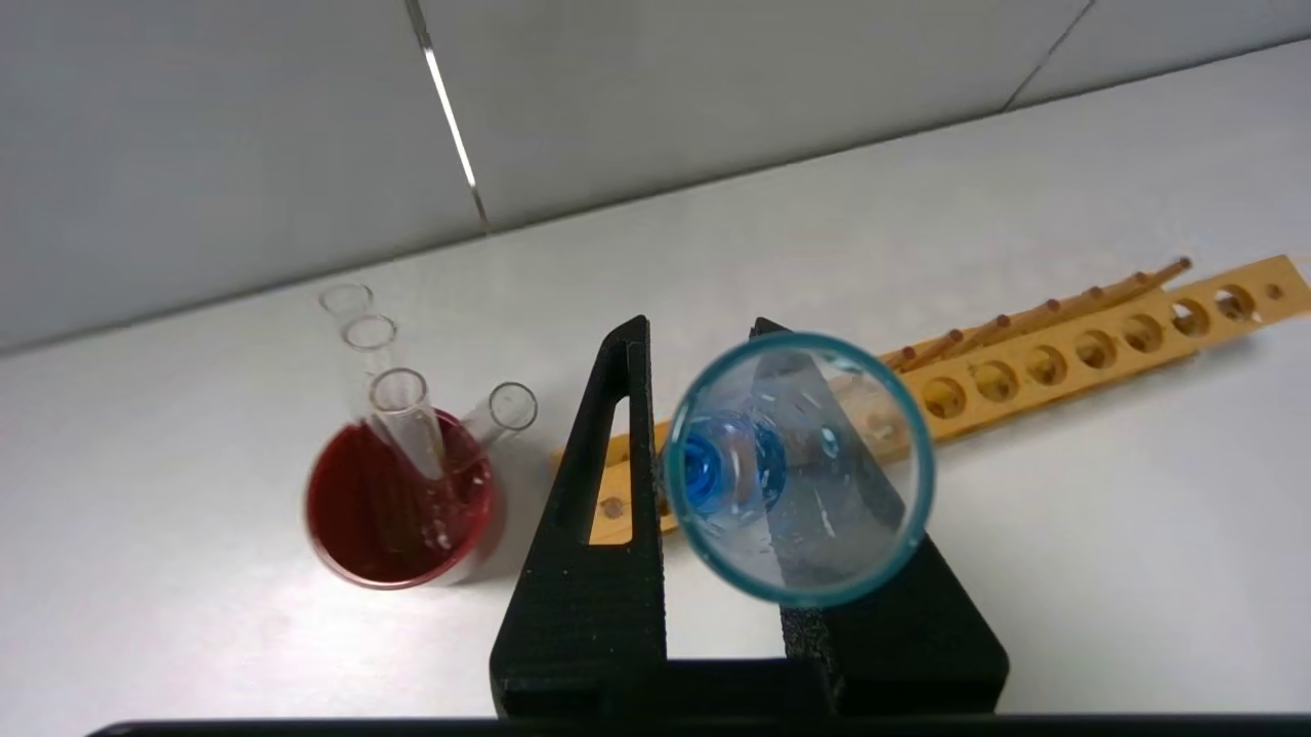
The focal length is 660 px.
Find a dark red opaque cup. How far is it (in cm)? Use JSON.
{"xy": [362, 518], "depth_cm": 32.0}
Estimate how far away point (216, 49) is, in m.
0.260
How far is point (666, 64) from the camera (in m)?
0.345
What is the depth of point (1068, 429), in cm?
41.3
